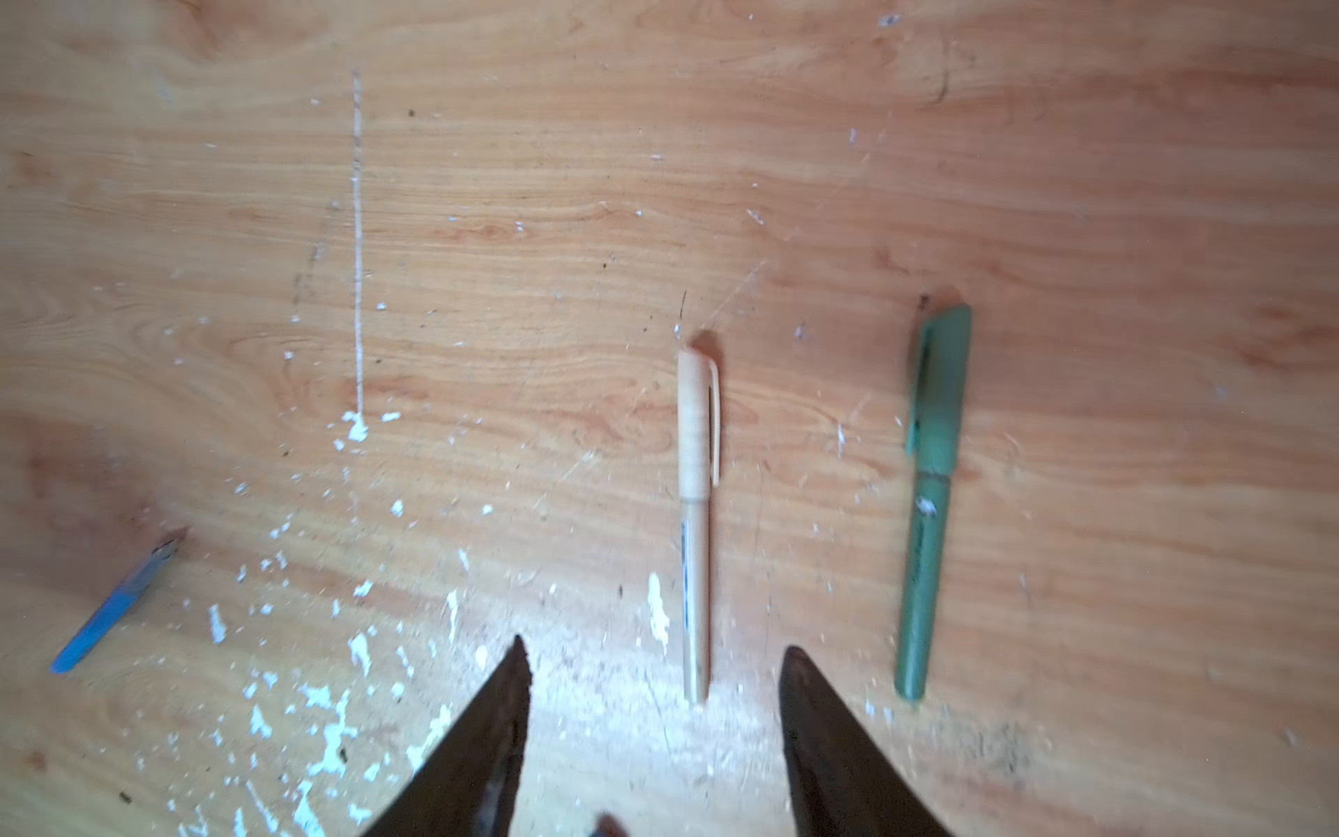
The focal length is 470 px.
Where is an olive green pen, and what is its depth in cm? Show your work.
Location: (946, 333)
Endpoints: (902, 696), (945, 310)
Apparent size = sqrt((945 - 902)**2 + (696 - 310)**2) = 388 px
Actual size ~ 13.7 cm
Depth = focal length * actual size / apparent size = 470 * 13.7 / 388 = 16.6 cm
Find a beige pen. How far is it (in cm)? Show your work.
Location: (699, 376)
Endpoints: (699, 351), (699, 702)
Apparent size = 702 - 351 = 351 px
Actual size ~ 13.9 cm
Depth = focal length * actual size / apparent size = 470 * 13.9 / 351 = 18.6 cm
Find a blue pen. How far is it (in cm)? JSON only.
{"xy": [132, 585], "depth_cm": 26.6}
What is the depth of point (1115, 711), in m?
0.168
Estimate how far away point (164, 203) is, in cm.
27.3
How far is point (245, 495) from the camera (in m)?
0.258
